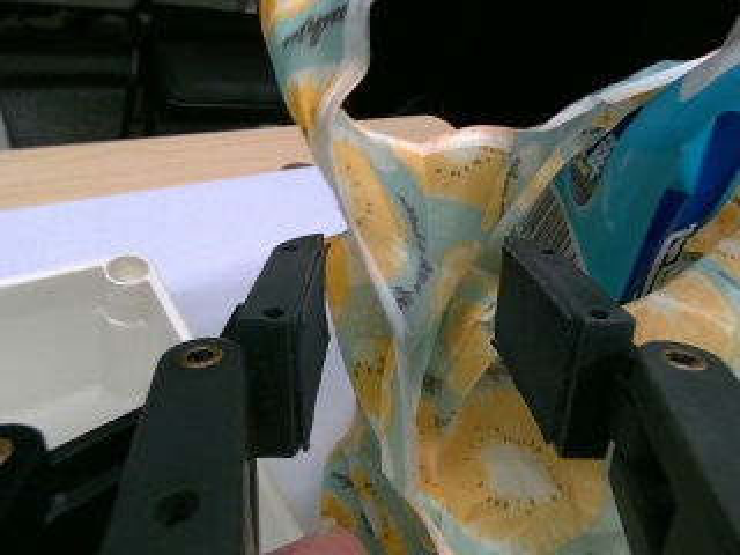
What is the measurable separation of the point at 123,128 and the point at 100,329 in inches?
41.84

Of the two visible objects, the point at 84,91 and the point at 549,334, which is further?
the point at 84,91

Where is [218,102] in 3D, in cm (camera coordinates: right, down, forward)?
(-28.1, -32.5, 93.8)

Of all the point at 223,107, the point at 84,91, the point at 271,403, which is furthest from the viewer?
the point at 84,91

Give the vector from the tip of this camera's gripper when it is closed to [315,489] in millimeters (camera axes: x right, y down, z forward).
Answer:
(-39, 103, 139)

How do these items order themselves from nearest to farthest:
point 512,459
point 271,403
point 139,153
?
point 271,403, point 512,459, point 139,153

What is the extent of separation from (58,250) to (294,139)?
0.802ft

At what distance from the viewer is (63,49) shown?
5.348 feet

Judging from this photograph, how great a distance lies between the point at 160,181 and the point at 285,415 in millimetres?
349

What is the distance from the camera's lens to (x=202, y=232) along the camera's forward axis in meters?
0.348

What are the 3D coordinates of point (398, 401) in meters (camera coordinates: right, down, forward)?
(0.007, 0.029, 0.116)

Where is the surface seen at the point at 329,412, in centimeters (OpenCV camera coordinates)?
(-2.3, 7.6, 28.3)

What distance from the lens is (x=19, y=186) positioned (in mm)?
346

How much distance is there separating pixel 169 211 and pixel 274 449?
303 millimetres

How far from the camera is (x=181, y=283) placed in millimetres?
312

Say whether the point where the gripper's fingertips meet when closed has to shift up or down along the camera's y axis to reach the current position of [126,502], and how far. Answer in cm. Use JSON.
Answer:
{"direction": "down", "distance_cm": 2.1}

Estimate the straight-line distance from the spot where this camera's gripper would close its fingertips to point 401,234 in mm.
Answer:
22

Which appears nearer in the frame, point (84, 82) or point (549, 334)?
point (549, 334)

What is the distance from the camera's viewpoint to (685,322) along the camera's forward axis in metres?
0.143

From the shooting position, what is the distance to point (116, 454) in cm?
7.1

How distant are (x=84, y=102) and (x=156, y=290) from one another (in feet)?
5.151

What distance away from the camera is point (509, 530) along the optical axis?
138 millimetres

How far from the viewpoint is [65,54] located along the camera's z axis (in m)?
1.620

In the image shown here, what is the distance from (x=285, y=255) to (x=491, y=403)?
0.077 meters

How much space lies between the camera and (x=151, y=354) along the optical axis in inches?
8.80

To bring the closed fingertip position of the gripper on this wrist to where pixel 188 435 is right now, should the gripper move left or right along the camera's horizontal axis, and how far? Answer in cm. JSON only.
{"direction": "left", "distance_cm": 3.3}

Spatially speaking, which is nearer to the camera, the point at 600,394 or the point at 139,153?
the point at 600,394
